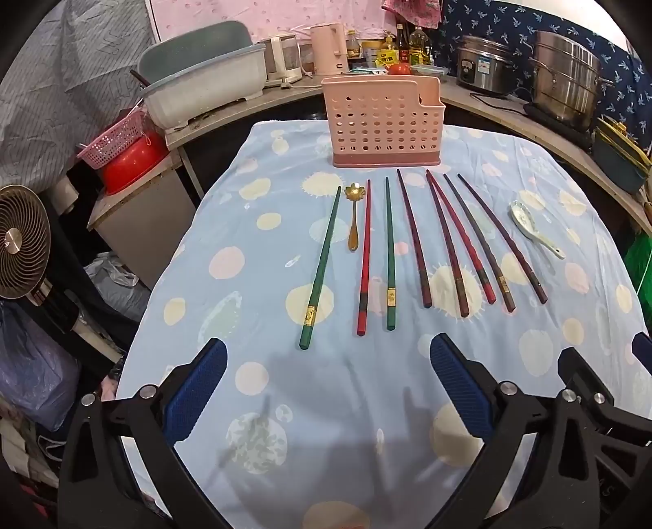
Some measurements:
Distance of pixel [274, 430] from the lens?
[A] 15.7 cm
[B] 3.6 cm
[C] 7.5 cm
[A] 15.7 cm
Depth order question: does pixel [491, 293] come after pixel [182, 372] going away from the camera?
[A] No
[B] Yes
[B] Yes
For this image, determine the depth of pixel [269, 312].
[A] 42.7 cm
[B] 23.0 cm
[B] 23.0 cm
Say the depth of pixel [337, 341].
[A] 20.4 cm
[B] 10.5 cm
[A] 20.4 cm
